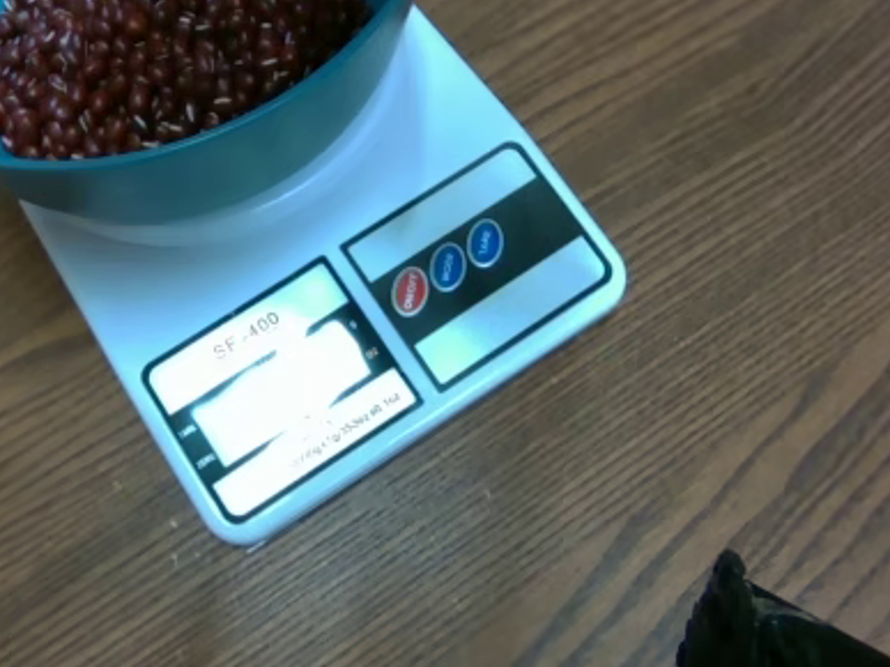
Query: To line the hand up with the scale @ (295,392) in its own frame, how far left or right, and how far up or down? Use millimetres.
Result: It's 15 millimetres left and 39 millimetres down in the gripper's frame.
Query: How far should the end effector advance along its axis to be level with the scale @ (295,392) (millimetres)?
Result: 127 millimetres along the approach axis.
